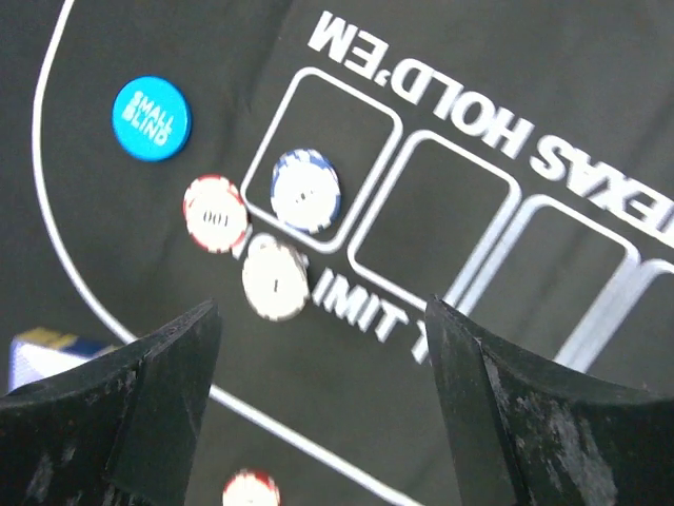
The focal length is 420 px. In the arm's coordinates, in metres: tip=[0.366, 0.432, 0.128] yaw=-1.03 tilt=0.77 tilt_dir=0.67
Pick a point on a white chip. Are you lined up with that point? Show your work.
White chip: at (276, 279)
Where the gripper would land, going straight down: (352, 266)
Gap right in the image ≈ -0.046 m
Gap up in the image ≈ -0.006 m
Image right, in the arm's axes = (cos(yaw), sin(yaw)) = (cos(-1.03), sin(-1.03)) = (0.515, -0.857)
Image up, in the arm's axes = (-sin(yaw), cos(yaw)) = (0.857, 0.515)
Move = gap right · image right + gap up · image up = -0.046 · (0.515, -0.857) + (-0.006) · (0.857, 0.515) = (-0.029, 0.036) m
Target = tip + move = (0.366, 0.432) + (-0.029, 0.036) = (0.337, 0.468) m
Distance to move = √((-0.029)² + 0.036²) = 0.046 m
Lined up (within 0.02 m)? 0.046 ≥ 0.02, so no
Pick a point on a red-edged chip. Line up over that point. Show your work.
Red-edged chip: at (215, 214)
Where the gripper would land, going straight down: (352, 266)
Gap right in the image ≈ -0.086 m
Gap up in the image ≈ 0.034 m
Image right, in the arm's axes = (cos(yaw), sin(yaw)) = (cos(-1.03), sin(-1.03)) = (0.515, -0.857)
Image up, in the arm's axes = (-sin(yaw), cos(yaw)) = (0.857, 0.515)
Move = gap right · image right + gap up · image up = -0.086 · (0.515, -0.857) + 0.034 · (0.857, 0.515) = (-0.015, 0.091) m
Target = tip + move = (0.366, 0.432) + (-0.015, 0.091) = (0.351, 0.523) m
Distance to move = √((-0.015)² + 0.091²) = 0.092 m
Already lined up (within 0.02 m)? 0.092 ≥ 0.02, so no
